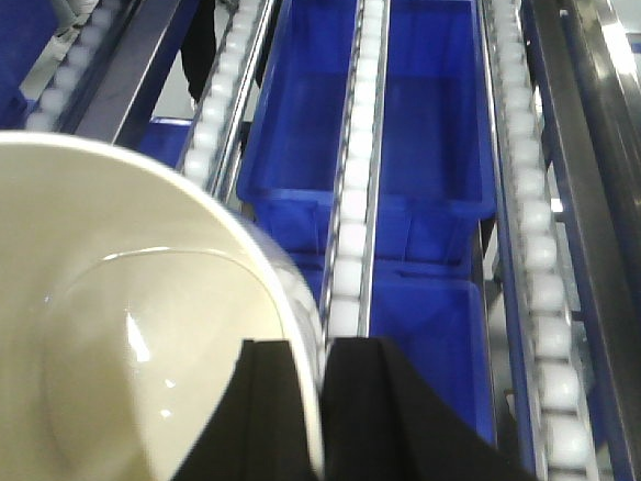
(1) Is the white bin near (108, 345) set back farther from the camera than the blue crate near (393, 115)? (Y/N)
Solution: N
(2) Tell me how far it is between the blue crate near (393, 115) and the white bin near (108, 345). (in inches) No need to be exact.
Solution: 34 in
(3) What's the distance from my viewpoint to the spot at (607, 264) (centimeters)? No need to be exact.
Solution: 42 cm
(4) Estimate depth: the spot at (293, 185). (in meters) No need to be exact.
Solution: 0.90 m
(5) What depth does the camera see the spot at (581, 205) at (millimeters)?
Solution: 459 mm
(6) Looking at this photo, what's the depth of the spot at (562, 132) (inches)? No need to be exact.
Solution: 20 in
